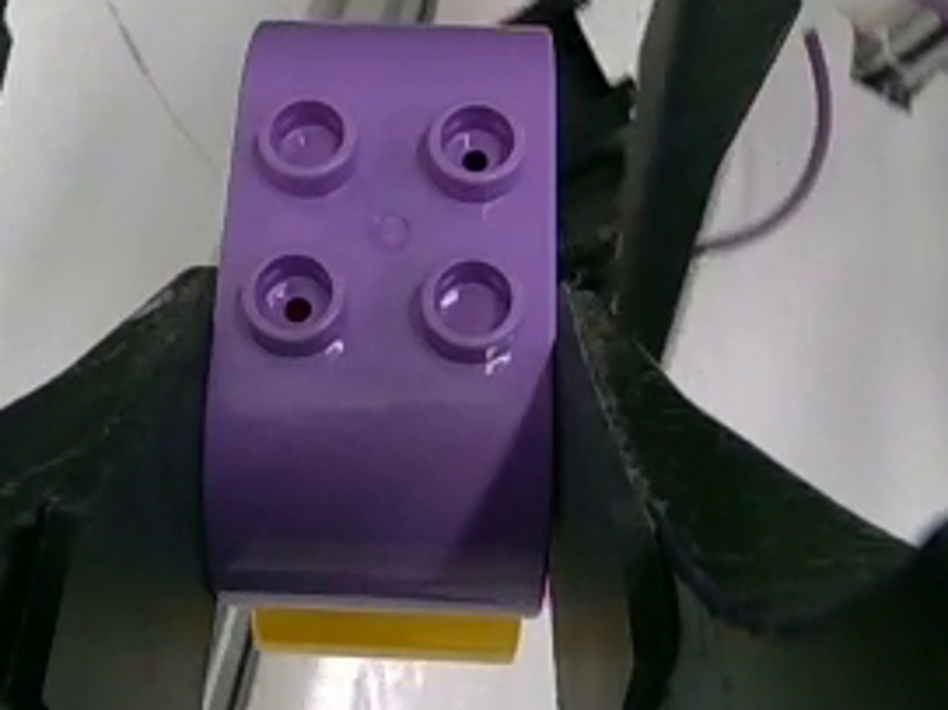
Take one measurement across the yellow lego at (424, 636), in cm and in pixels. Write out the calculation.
Physical span: about 2.7 cm
Endpoints: (253, 630), (518, 640)
Apparent span = sqrt((518 - 253)^2 + (640 - 630)^2) = 265 px
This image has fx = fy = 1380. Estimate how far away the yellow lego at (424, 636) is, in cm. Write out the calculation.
Distance from the camera = focal length * physical span / apparent span = 1380 * 2.7 / 265 = 14.1 cm
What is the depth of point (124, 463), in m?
0.098
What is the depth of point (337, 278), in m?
0.125
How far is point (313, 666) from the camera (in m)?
0.504
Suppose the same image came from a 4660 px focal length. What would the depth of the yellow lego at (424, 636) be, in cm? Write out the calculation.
Distance from the camera = focal length * physical span / apparent span = 4660 * 2.7 / 265 = 47.5 cm
